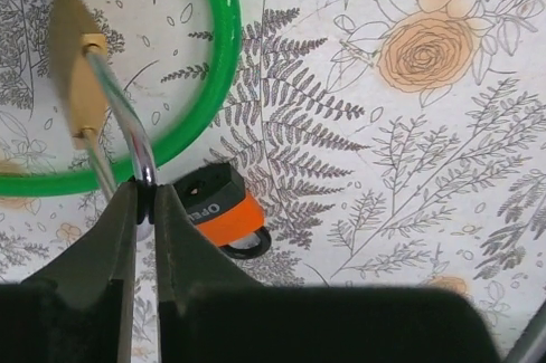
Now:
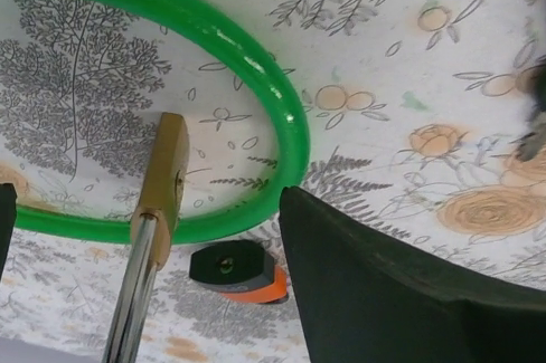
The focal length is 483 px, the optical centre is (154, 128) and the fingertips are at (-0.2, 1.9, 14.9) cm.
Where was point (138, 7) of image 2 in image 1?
out of view
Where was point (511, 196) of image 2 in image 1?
[436, 24]
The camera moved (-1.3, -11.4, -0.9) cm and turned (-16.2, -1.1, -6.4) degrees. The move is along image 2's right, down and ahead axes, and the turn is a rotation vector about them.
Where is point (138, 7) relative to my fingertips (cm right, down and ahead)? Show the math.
In image 1: out of view, so can't triangulate
Depth ≈ 14.6 cm
Right of the camera = (x - centre x) × depth / focal length = (138 - 154) × 14.6 / 483 = -0.5 cm
Down from the camera = (y - centre y) × depth / focal length = (7 - 128) × 14.6 / 483 = -3.7 cm
From the fingertips = (right, down, depth) - fingertips = (-0.5, -3.7, 14.6) - (-0.2, 1.9, 14.9) = (-0.3, -5.6, -0.3) cm
Would closing now pinch that exact spot? no
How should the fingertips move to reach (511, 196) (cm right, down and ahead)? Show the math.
In image 1: (436, 24)
Lens distortion: small
Without the rotation = (436, 24) rotated by (16.2, 1.1, 6.4) degrees = (497, -96)
Disparity in y = -96 - 196 = -292 px
Pixels from centre = -96 - 128 = -224 px
Depth = (focal length × move down - pixels from centre × move ahead) / disparity = (483 × (-11.4) - (-224) × (-0.9)) / (-292) = (-5506.2 - 201.6) / (-292) = -5707.8 / (-292) = 19.5 cm
Right of the camera ≈ 14.6 cm
Down from the camera ≈ 2.8 cm
From the fingertips = (right, down, depth) - fingertips = (14.6, 2.8, 19.5) - (-0.2, 1.9, 14.9) = (14.8, 0.9, 4.6) cm
Would closing now pinch that exact spot? no
